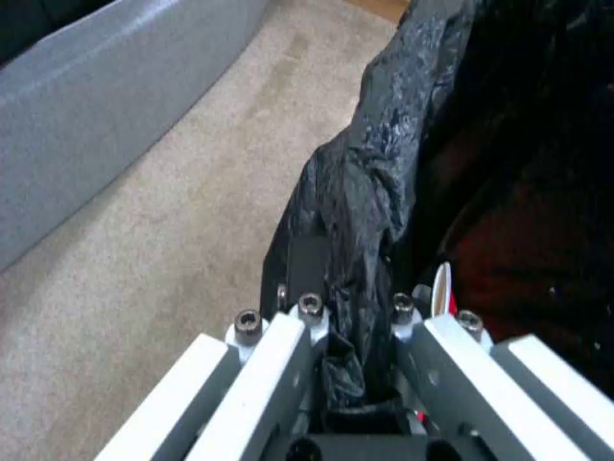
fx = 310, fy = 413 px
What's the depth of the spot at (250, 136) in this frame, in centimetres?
Around 62.0 centimetres
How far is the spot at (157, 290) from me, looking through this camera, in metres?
Around 0.455 metres
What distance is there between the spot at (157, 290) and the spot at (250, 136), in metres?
Around 0.284 metres
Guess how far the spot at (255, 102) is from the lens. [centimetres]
Around 66.5 centimetres
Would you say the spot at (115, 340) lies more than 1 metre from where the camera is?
No
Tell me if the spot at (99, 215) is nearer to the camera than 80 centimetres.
Yes
